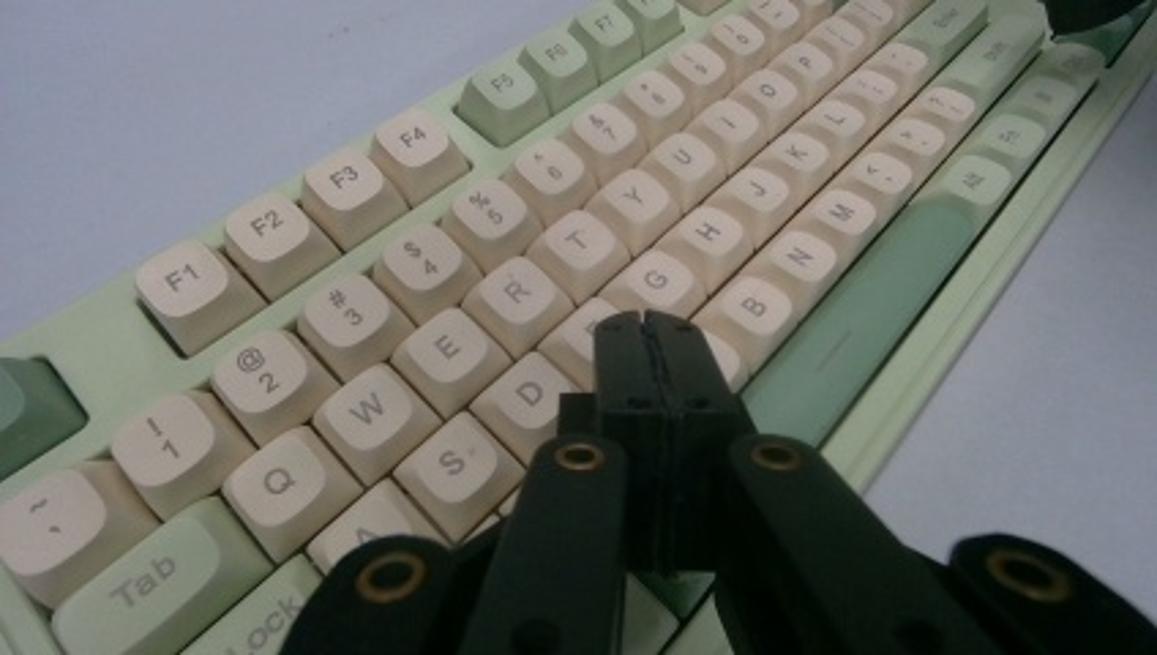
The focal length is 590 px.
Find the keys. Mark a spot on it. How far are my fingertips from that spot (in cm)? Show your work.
Where the fingertips would meet: at (629, 367), depth: about 11.4 cm
Keys: at (519, 298), depth: about 12.5 cm
Forward = object depth - fingertip depth = 12.5 - 11.4 = 1.1 cm
Right of the fingertips: about -2.2 cm
Down from the fingertips: about -1.4 cm
Distance = sqrt(forward^2 + right^2 + down^2) = sqrt(1.1^2 + (-2.2)^2 + (-1.4)^2) = 2.8 cm
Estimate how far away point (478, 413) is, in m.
0.112
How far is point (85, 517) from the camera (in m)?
0.096
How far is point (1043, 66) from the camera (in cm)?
18.1
